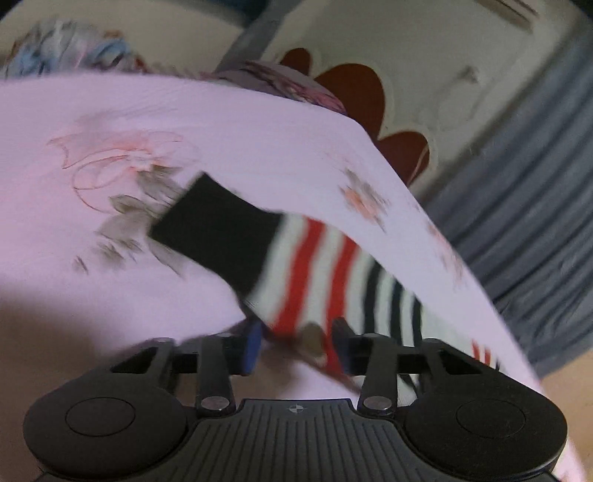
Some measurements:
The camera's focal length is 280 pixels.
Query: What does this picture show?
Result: A black gripper is over a bed with a pale pink floral sheet, where a striped piece of fabric is lying.
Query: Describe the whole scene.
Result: The view is tilted and looks across a bed covered with a pale pink sheet, with a striped cloth item lying on it. A black gripper fills the bottom edge of the picture. In the background are a brown headboard with rounded shapes, a light wall, grey hanging fabric and some bunched-up cloth.
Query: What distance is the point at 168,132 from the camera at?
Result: 18.7 cm.
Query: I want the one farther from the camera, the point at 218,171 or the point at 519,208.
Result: The point at 519,208.
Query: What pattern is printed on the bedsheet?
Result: It has a floral pattern with flowers and leaves.
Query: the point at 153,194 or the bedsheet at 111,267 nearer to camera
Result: The bedsheet at 111,267.
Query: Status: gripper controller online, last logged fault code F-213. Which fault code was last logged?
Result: Fault code F-213.
